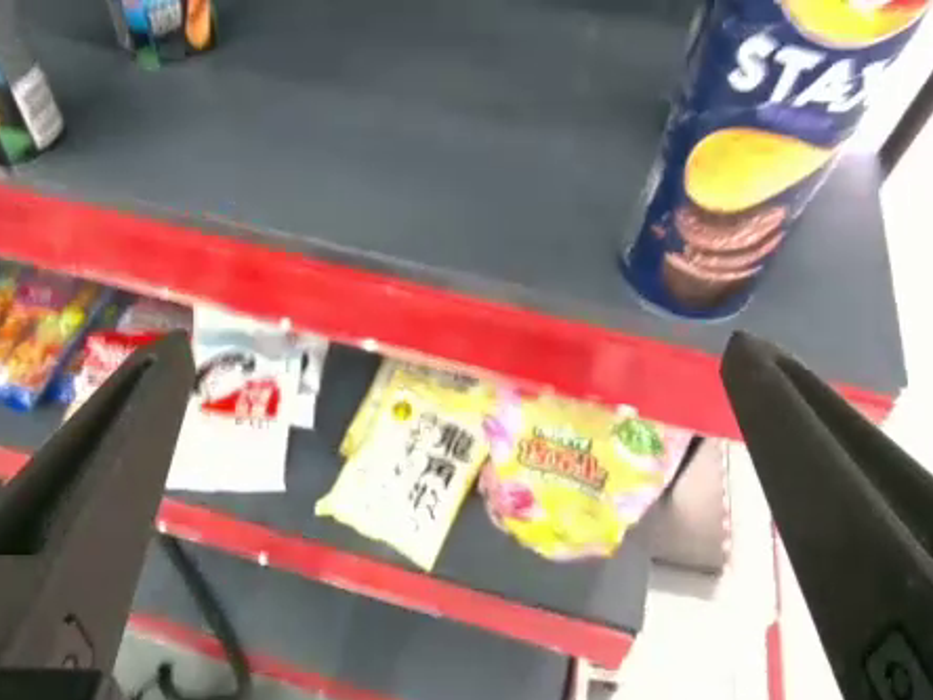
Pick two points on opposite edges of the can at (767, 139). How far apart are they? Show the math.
Actual span: about 6.1 cm
Opposite edges: (681, 87), (825, 174)
Span in pixels = sqrt((825 - 681)^2 + (174 - 87)^2) = 168 px
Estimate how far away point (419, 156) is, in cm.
39.7
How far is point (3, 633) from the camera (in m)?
0.066
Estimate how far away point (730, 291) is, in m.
0.301
